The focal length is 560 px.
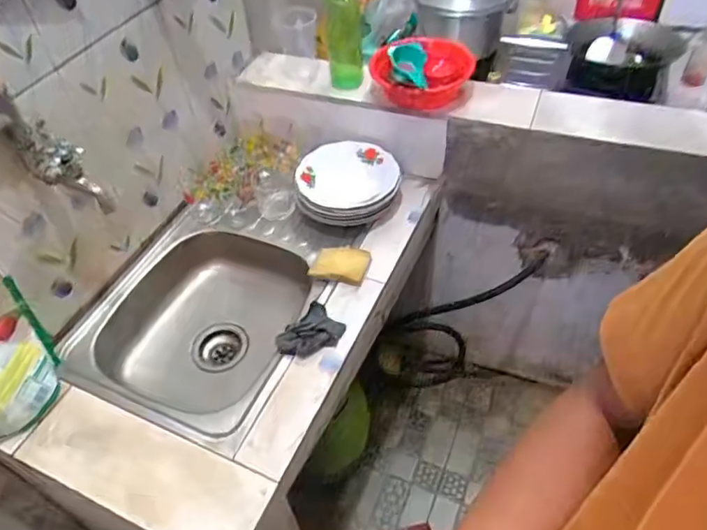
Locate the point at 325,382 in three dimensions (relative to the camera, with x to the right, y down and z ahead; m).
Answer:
(-0.046, 0.194, 0.920)

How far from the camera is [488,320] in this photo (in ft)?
5.151

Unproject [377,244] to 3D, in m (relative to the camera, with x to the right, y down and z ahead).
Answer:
(0.051, -0.043, 1.172)

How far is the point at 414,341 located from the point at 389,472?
35.4cm

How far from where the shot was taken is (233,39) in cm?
116.9

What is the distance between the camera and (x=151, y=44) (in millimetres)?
958

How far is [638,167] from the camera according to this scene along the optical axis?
1.051 meters

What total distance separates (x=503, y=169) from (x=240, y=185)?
54.7 cm

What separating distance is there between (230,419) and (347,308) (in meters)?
0.273

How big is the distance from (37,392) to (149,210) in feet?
1.345

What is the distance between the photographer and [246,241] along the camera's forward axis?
114.4 centimetres

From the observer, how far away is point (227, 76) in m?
1.215

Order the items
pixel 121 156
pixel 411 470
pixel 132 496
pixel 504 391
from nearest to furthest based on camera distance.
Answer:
pixel 132 496, pixel 121 156, pixel 411 470, pixel 504 391

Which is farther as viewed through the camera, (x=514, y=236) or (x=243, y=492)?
(x=514, y=236)

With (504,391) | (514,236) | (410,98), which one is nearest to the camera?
(410,98)

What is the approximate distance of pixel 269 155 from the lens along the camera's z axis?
4.111 ft

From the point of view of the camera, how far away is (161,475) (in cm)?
80.5

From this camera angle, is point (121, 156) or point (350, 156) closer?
point (121, 156)

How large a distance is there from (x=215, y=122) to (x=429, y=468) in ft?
3.349

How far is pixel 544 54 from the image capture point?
1.783 metres

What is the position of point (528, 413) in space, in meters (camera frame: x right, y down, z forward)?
(0.499, 0.424, 1.599)

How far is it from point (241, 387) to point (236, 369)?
36 millimetres

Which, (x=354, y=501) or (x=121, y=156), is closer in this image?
(x=121, y=156)
